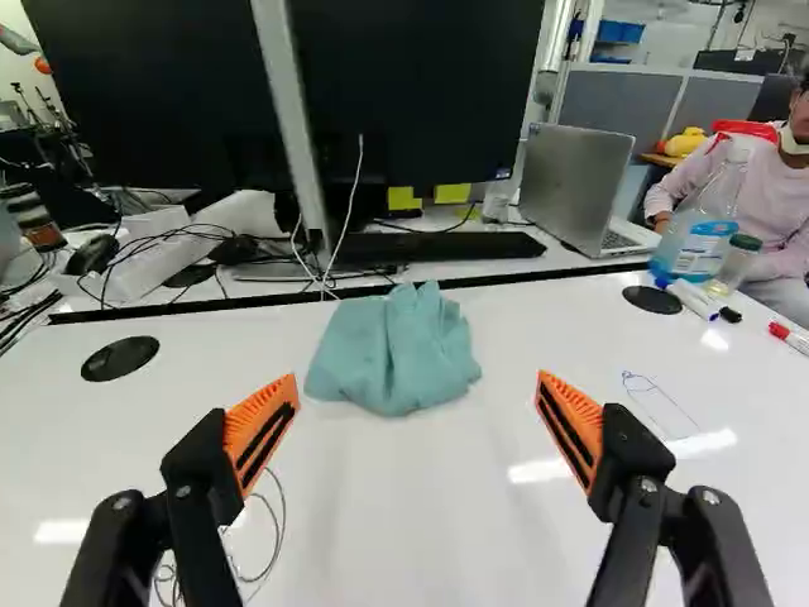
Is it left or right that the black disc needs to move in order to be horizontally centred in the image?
right
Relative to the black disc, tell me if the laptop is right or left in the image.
right
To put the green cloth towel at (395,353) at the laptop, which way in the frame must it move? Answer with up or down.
up
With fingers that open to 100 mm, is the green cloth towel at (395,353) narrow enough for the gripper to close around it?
nope
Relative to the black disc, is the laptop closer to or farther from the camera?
farther
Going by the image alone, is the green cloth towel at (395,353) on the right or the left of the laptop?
left
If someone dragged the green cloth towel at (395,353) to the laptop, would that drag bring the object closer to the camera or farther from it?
farther
